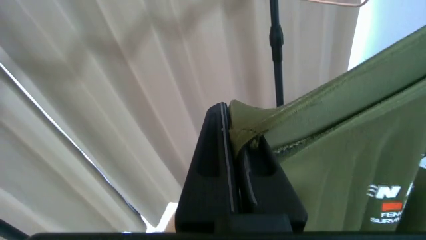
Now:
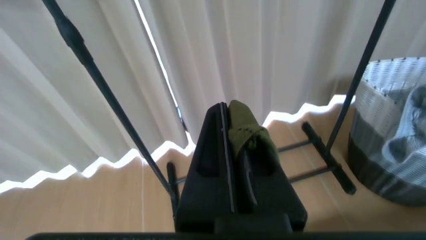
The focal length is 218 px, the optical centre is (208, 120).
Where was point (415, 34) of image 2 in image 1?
[318, 71]
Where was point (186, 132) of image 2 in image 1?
[141, 216]
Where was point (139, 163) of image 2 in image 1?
out of view
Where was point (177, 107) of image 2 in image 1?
[121, 195]
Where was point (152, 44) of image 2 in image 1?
[74, 143]
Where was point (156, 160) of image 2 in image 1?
out of view
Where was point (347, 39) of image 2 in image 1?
[267, 88]
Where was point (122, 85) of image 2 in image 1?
[49, 192]
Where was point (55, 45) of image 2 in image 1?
out of view
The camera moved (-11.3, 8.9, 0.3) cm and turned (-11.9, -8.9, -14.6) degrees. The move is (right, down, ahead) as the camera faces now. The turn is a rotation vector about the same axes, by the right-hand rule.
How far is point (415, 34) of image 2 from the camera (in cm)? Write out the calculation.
Match in image 1: (318, 71)
Lens distortion: too large to triangulate
Depth ≈ 94.1 cm
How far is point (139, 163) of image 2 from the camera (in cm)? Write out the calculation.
Match in image 1: out of view, so can't triangulate
Depth ≈ 114.2 cm
